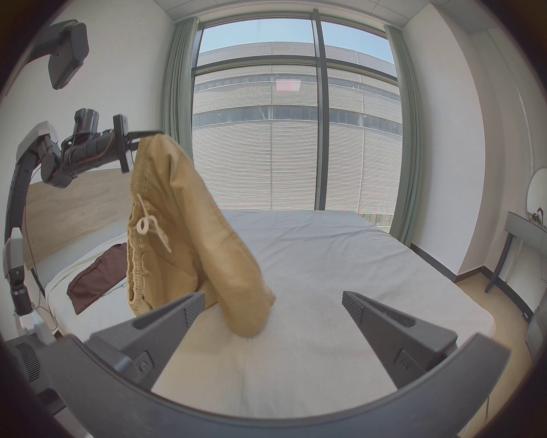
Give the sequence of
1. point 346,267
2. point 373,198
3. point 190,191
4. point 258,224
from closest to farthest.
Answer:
point 190,191 < point 346,267 < point 258,224 < point 373,198

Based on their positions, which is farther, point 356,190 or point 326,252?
point 356,190

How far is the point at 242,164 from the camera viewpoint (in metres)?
1.461

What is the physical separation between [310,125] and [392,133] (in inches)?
37.20

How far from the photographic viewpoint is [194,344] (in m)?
0.259

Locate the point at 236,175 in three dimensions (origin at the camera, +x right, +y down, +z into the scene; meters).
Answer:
(-0.383, -0.457, 1.490)

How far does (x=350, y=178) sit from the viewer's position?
1387 millimetres

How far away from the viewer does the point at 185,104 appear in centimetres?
112.3

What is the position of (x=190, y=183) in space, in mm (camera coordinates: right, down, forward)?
(-129, -56, 210)

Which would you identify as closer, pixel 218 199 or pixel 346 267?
pixel 346 267

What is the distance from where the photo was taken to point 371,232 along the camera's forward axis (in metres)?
0.909

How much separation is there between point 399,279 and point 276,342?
1.670 feet

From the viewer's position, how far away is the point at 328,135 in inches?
49.08

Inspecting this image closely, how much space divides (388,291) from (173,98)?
7.073ft

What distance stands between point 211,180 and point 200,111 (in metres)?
0.781

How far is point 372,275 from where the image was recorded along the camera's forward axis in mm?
484

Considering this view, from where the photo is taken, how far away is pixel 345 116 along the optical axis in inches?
47.73

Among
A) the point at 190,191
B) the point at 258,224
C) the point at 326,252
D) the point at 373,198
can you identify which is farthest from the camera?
the point at 373,198

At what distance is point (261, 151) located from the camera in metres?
1.429

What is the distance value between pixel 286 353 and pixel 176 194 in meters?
0.385

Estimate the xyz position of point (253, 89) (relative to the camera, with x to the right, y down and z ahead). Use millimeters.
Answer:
(-206, -1353, 1232)

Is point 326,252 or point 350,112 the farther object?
point 350,112

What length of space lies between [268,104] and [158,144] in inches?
59.82
